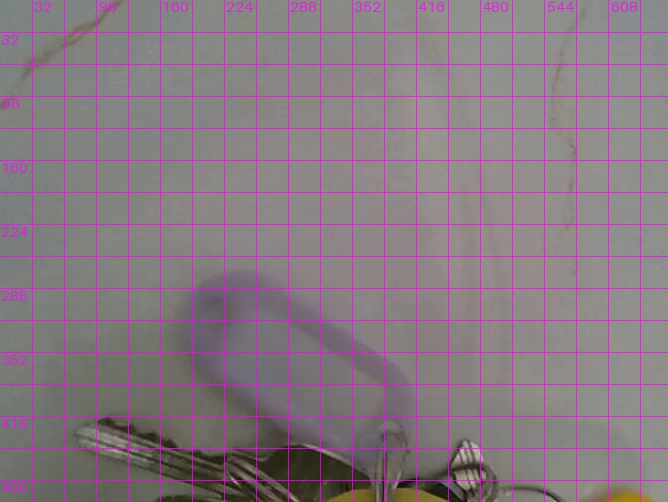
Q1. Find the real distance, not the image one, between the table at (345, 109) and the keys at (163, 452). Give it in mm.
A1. 81

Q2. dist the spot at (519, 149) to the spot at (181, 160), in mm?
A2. 80

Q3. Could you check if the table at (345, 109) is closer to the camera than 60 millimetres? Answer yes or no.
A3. no

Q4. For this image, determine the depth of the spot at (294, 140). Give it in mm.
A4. 134

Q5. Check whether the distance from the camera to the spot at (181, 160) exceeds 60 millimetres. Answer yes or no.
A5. yes

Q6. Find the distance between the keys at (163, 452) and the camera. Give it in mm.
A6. 115

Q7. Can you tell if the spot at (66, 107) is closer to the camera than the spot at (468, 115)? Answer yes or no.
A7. yes

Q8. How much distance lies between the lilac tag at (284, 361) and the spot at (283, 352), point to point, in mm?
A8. 2

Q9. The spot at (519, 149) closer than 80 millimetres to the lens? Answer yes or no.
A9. no

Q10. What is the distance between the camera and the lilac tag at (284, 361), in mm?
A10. 125

